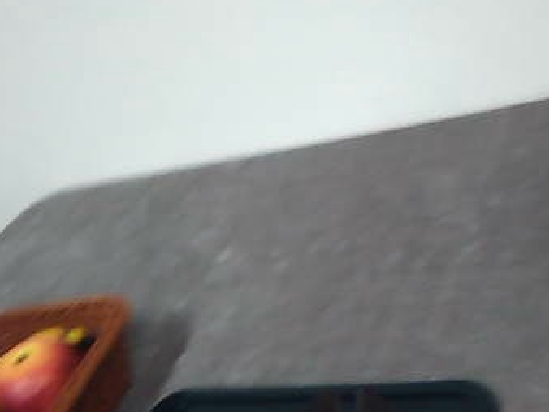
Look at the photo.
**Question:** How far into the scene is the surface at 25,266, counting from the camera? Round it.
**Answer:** 92 cm.

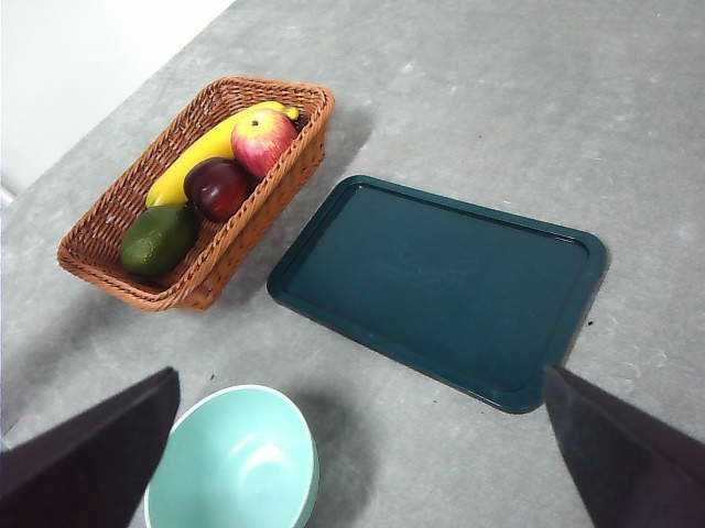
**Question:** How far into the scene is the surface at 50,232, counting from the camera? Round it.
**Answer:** 64 cm.

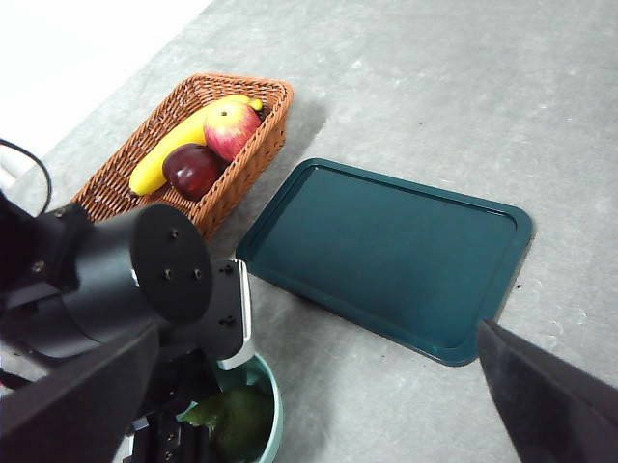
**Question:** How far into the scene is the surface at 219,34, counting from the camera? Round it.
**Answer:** 81 cm.

